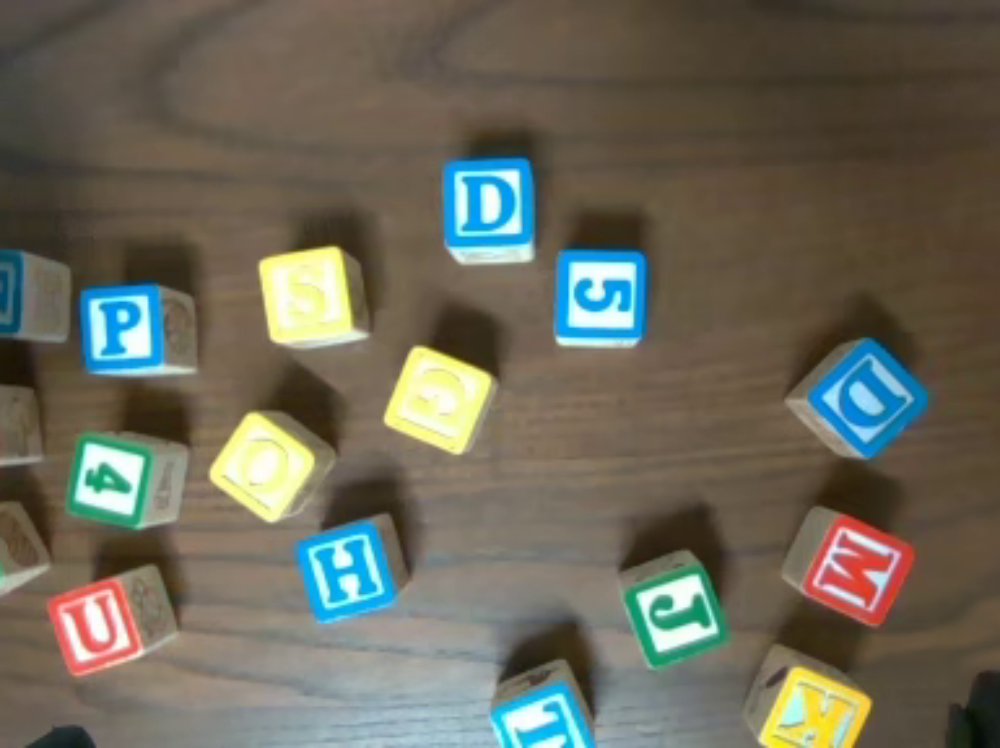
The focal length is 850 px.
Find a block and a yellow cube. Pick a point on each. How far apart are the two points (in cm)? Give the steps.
Block: at (855, 401), depth ≈ 28.3 cm
Yellow cube: at (445, 390), depth ≈ 29.4 cm
Gap in the image plane ≈ 13.9 cm
Depth gap = 29.4 - 28.3 = 1.1 cm
Distance = sqrt(gap in the image plane^2 + depth gap^2) = sqrt(13.9^2 + 1.1^2) = 13.9 cm
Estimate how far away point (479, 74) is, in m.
0.318
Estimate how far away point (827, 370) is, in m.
0.288
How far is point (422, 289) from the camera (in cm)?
32.4
